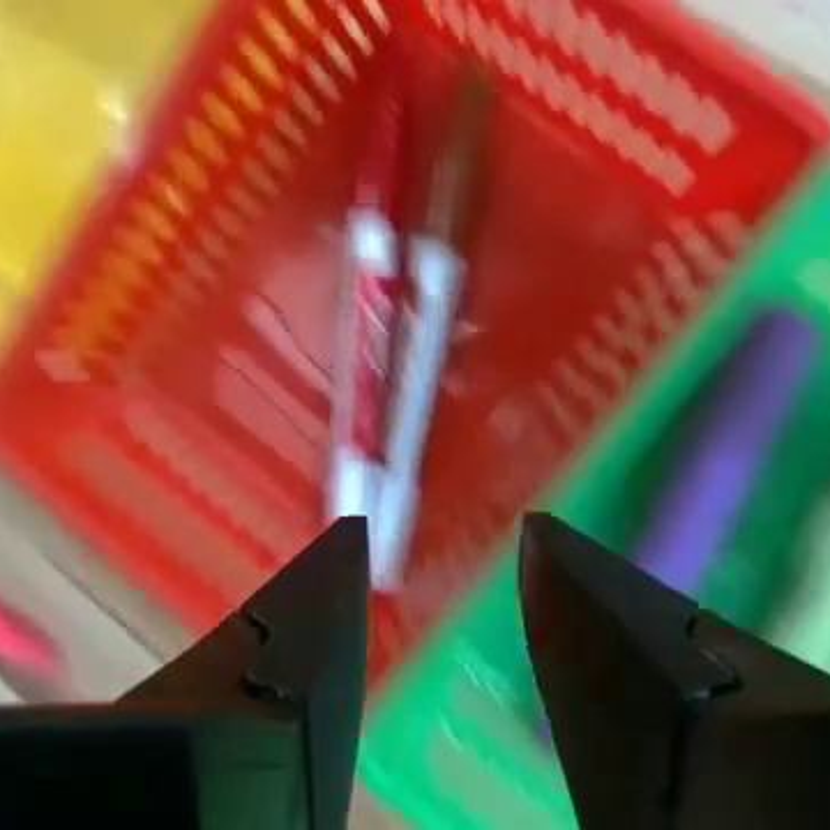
Q: Tell me the horizontal and vertical moves to align the end effector with the purple marker located at column 759, row 383. Measure in millimetres. Format: JSON Use signs: + is right and up.
A: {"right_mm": 74, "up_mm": 4}
Q: Tell me how far into the scene the purple marker located at column 759, row 383 sits, measured from the camera. Measure in millimetres. Format: JSON
A: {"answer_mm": 166}
Q: I need to line up with the red basket located at column 153, row 413. How far sideways, in millimetres? Format: JSON Use signs: + is right.
A: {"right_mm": -73}
Q: What's the approach-axis offset to the red basket located at column 153, row 413 from the fingertips, in millimetres? Format: JSON
A: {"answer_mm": 98}
